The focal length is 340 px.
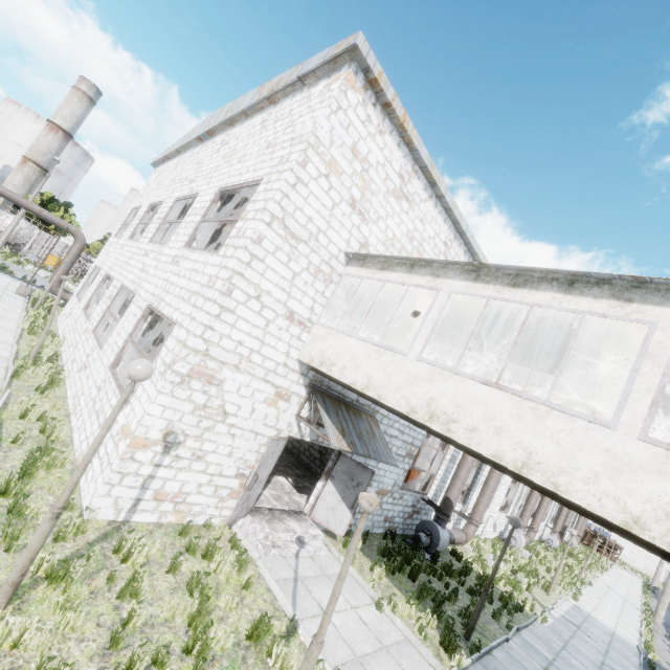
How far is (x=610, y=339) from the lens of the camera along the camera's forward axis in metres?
6.90

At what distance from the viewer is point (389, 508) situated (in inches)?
523

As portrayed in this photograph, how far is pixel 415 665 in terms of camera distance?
23.1 ft

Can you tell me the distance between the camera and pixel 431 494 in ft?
50.5

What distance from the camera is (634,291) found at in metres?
4.59

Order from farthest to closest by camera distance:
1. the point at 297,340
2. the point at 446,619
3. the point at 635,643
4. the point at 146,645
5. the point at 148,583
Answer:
the point at 635,643
the point at 446,619
the point at 297,340
the point at 148,583
the point at 146,645

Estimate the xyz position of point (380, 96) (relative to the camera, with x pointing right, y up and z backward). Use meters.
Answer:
(1.11, 5.79, -8.14)

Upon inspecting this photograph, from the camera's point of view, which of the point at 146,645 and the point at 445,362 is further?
the point at 445,362

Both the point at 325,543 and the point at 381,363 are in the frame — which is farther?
the point at 325,543

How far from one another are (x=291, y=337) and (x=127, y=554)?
16.8ft

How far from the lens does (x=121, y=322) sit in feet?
34.3

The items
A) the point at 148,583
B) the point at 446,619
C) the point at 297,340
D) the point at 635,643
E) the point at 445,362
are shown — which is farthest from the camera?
the point at 635,643

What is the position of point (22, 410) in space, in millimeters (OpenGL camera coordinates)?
(-8089, -1965, -8672)

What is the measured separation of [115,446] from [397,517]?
11.3 metres

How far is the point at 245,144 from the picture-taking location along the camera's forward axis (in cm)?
1027

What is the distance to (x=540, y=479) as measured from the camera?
436cm

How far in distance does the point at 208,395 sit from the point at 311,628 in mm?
5021

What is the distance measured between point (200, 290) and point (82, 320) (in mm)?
10840

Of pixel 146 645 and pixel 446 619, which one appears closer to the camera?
pixel 146 645

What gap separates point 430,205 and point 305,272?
5096 mm

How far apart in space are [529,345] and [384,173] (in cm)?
587

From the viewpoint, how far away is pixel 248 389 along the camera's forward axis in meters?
7.86

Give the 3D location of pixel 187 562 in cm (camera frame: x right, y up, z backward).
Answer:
(-277, -428, -630)
